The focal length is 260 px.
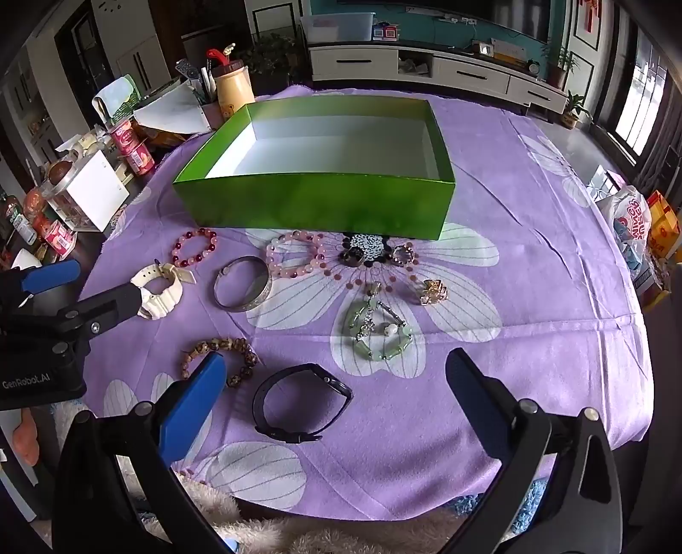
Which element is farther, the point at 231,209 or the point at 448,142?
the point at 448,142

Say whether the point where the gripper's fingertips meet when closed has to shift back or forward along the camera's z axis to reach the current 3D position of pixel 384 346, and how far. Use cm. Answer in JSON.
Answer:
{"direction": "forward", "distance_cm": 7.0}

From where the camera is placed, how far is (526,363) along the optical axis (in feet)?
0.57

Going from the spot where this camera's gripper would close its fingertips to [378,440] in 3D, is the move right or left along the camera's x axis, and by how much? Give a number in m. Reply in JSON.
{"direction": "right", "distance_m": 0.028}

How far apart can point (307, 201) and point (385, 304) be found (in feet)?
0.37

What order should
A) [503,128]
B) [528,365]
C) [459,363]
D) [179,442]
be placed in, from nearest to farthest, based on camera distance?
1. [179,442]
2. [459,363]
3. [528,365]
4. [503,128]

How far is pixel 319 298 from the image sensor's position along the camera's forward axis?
8.91 inches

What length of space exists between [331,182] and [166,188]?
0.32 metres

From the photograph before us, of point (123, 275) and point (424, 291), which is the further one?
point (123, 275)

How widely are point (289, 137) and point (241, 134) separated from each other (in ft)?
0.26

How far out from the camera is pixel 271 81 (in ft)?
4.48

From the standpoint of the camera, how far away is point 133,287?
0.359 feet

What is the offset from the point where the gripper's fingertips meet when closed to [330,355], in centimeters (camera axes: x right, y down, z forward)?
(-0.7, 2.5, 7.0)

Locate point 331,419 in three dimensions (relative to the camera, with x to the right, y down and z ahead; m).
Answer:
(-0.004, 0.105, 0.172)

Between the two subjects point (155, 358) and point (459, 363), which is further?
point (155, 358)

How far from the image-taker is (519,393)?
161mm

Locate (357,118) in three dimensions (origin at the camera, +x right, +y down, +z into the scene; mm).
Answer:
(29, -230, 332)

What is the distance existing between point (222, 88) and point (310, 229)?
362mm

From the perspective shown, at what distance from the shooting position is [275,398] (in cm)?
18.3

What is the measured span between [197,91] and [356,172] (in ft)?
1.39

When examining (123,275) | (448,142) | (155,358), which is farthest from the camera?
(448,142)

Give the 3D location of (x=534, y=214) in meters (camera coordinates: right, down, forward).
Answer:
(0.254, -0.080, 0.261)

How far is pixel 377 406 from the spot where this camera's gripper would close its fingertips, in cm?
8.0

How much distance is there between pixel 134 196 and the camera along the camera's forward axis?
0.36 metres

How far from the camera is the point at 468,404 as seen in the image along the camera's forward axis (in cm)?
8.3

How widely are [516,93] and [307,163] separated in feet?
6.69

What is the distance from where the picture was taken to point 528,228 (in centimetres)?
25.0
